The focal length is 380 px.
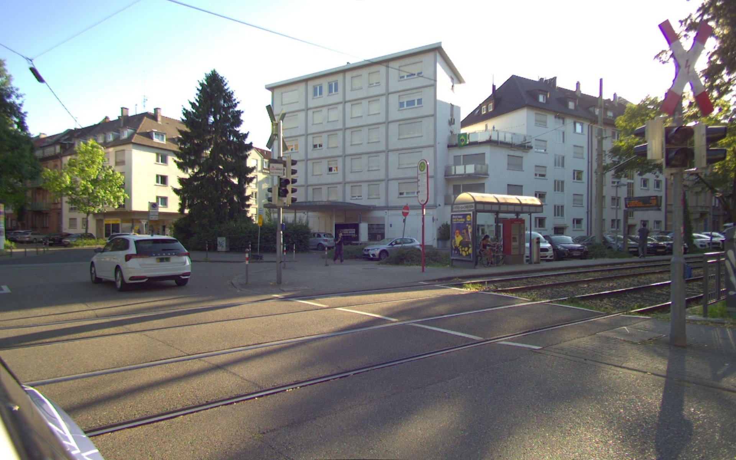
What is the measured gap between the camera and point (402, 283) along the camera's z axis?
441 inches

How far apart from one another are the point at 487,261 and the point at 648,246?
11.2 m

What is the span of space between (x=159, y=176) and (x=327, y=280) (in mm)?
46856

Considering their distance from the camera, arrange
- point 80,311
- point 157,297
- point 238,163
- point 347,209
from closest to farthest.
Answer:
point 80,311 → point 157,297 → point 238,163 → point 347,209

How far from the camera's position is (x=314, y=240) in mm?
34223

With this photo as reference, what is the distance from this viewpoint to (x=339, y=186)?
1672 inches

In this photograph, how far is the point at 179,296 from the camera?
9170 mm

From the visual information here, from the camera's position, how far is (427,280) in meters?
11.7

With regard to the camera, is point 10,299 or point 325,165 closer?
point 10,299

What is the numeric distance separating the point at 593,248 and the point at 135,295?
2356 centimetres

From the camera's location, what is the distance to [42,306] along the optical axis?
7.99m

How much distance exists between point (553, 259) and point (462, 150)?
22.7 m

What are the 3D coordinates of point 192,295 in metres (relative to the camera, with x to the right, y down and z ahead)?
(-4.14, 1.59, 9.33)

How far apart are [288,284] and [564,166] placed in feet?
138

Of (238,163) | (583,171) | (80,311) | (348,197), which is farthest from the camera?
(583,171)

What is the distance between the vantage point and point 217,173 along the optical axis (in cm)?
3043

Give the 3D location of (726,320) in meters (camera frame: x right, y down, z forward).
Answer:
(5.99, 1.47, 6.28)

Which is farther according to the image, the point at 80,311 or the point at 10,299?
the point at 10,299

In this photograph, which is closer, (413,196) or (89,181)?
(413,196)

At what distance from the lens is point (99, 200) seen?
4250cm

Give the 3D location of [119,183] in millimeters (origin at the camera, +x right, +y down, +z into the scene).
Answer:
(-28123, -5131, 44364)

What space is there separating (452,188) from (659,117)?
116 ft

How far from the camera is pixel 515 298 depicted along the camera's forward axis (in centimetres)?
865
